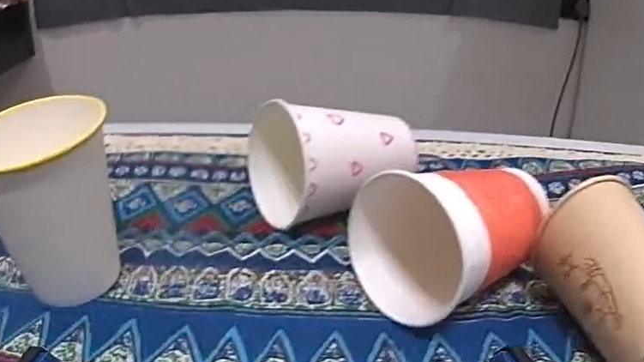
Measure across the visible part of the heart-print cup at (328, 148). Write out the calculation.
Real span ≈ 10.6 cm
Edges: (248, 174), (406, 124)
Span in the image = √((406 - 248)² + (174 - 124)²) = 166 px
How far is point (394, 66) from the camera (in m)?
1.048
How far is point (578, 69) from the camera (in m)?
0.979
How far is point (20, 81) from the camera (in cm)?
114.0
